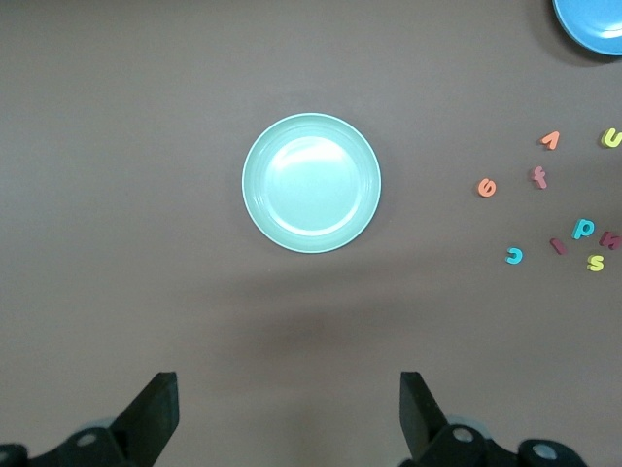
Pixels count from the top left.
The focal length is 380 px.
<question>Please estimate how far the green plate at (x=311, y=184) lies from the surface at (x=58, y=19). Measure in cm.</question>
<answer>Close to 42.3 cm.</answer>
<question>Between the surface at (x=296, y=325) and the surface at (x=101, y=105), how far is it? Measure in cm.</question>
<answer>approx 43.4 cm</answer>
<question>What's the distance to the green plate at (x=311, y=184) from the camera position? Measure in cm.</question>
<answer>Estimated at 55.3 cm.</answer>
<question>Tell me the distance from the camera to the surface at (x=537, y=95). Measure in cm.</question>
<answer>54.0 cm.</answer>
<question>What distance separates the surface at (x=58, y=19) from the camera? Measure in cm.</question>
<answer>Estimated at 52.5 cm.</answer>
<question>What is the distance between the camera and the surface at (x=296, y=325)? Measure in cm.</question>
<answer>Somewhere near 58.6 cm.</answer>
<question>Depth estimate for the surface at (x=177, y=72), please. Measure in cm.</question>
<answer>The camera is 53.5 cm from the surface at (x=177, y=72).</answer>
